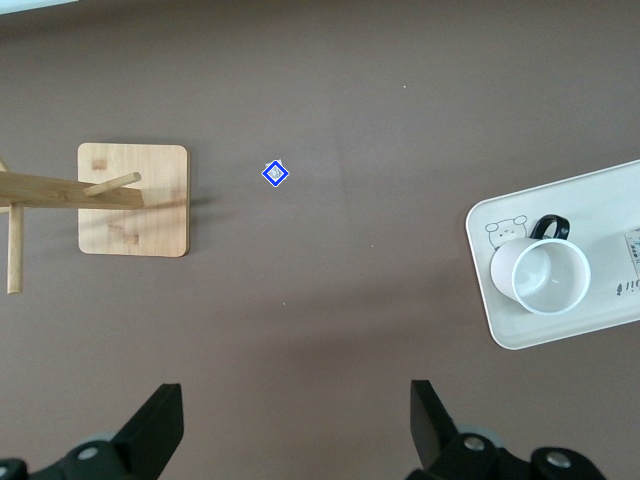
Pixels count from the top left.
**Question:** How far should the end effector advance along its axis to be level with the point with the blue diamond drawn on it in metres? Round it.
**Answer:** 0.40

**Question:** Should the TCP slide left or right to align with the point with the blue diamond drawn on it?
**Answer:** left

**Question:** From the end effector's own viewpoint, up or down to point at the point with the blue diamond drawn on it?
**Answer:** up

